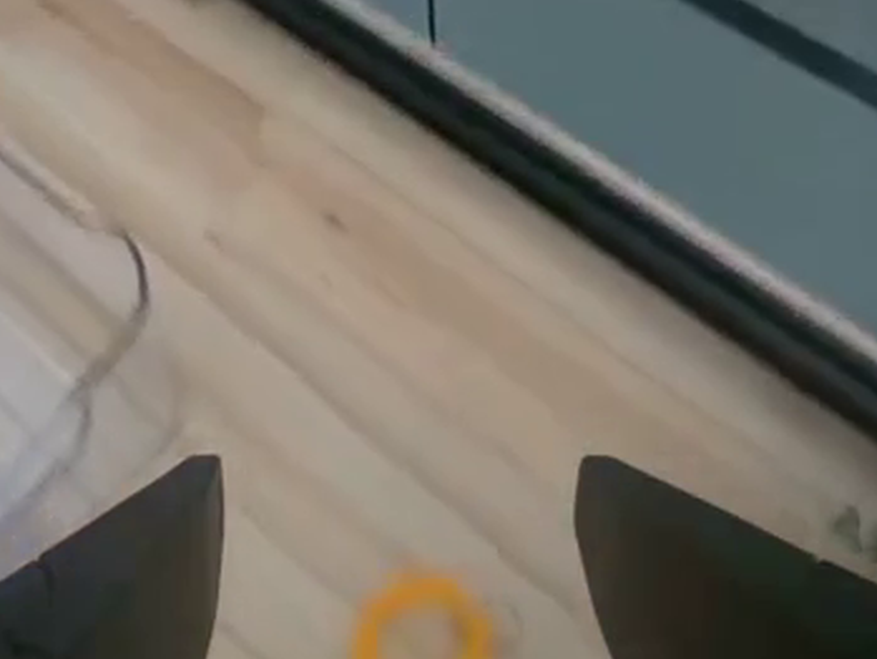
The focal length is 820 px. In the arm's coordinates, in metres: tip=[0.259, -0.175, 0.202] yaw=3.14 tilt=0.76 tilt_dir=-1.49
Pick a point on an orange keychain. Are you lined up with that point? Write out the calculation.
Orange keychain: at (418, 645)
Going straight down, the gripper lands at: (402, 623)
Gap right in the image: about 0.006 m
Gap up in the image: about -0.007 m
Image right, in the arm's axes = (cos(yaw), sin(yaw)) = (cos(3.14), sin(3.14)) = (-1.000, 0.002)
Image up, in the arm's axes = (-sin(yaw), cos(yaw)) = (-0.002, -1.000)
Move = gap right * image right + gap up * image up = 0.006 * (-1.000, 0.002) + (-0.007) * (-0.002, -1.000) = (-0.006, 0.007) m
New position = tip + move = (0.259, -0.175) + (-0.006, 0.007) = (0.253, -0.168) m
Distance to move = sqrt((-0.006)^2 + 0.007^2) = 0.009 m
Lined up (within 0.02 m)? 0.009 < 0.02, so yes
